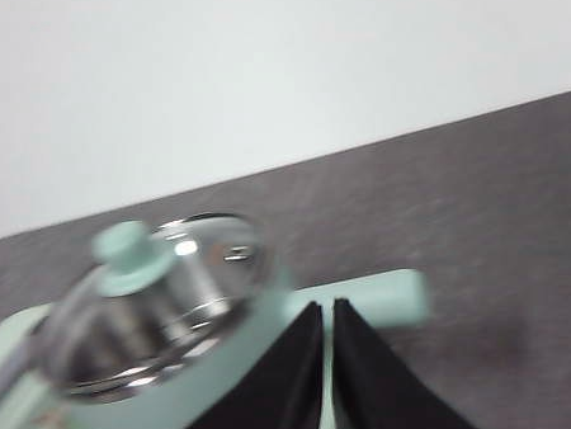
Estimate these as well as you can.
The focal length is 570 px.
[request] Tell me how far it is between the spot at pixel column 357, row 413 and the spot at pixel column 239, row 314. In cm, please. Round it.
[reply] 23 cm
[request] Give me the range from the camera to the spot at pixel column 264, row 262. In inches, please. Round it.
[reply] 13 in
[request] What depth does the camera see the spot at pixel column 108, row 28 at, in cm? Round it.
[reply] 79 cm
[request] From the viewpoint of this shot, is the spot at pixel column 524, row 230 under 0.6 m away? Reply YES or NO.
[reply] YES
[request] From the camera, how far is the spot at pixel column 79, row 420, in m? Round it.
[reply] 0.34 m
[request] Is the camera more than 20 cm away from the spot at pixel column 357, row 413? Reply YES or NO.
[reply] NO
